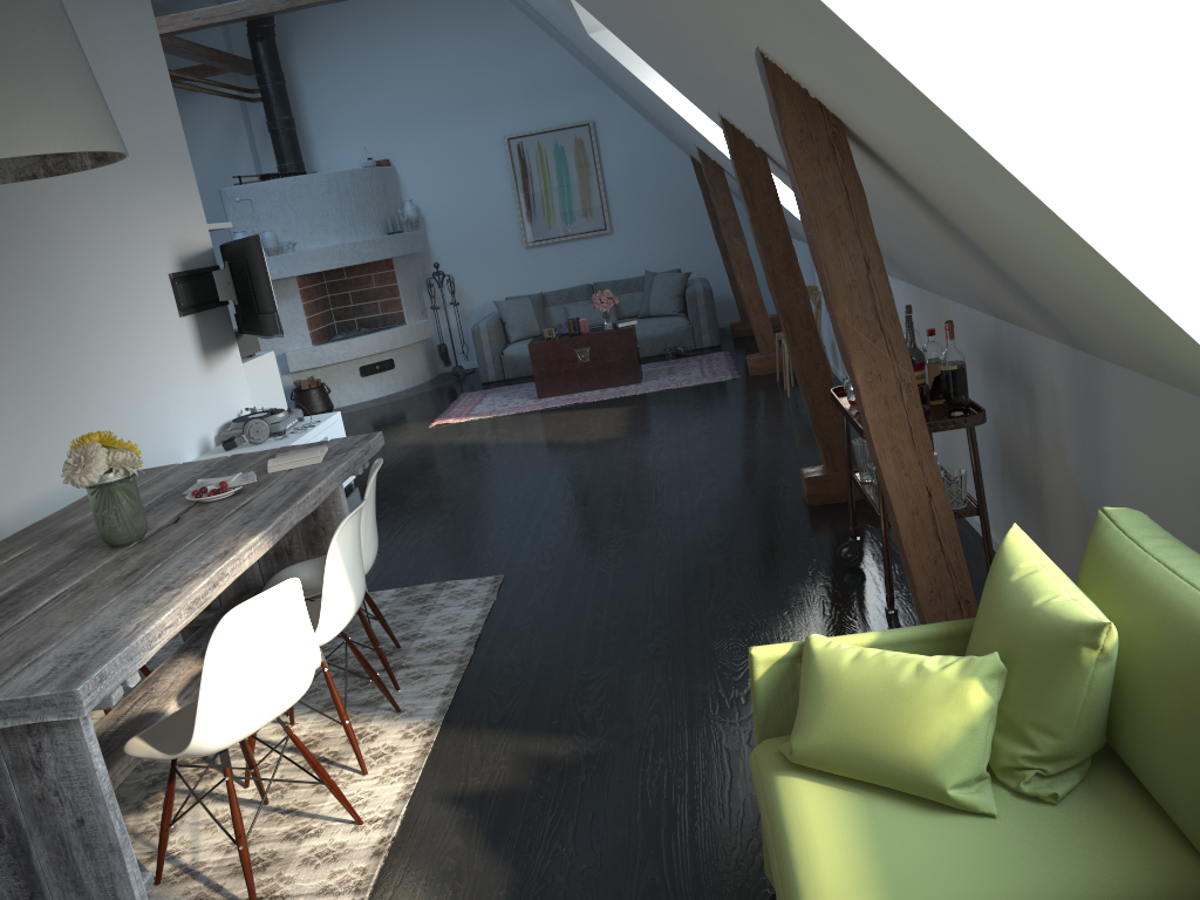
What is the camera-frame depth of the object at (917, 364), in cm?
345.8
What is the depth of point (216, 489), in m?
3.73
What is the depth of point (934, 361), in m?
3.52
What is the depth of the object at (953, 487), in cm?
342.5
